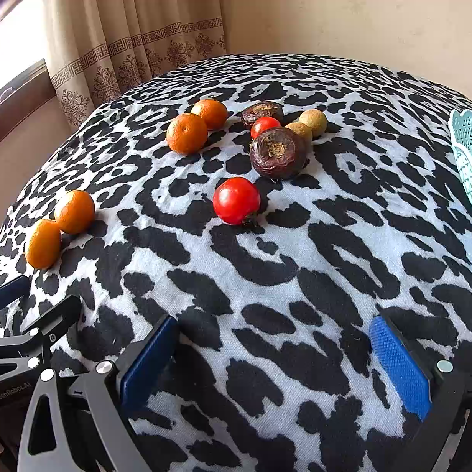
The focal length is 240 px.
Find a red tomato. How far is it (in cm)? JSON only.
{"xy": [236, 198], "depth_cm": 13.2}
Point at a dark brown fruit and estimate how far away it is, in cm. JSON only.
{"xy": [277, 153], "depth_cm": 15.6}
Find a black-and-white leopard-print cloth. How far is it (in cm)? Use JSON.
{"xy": [275, 398], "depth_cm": 8.6}
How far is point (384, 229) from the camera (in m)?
0.136
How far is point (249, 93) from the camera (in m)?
0.262
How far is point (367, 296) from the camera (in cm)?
11.5
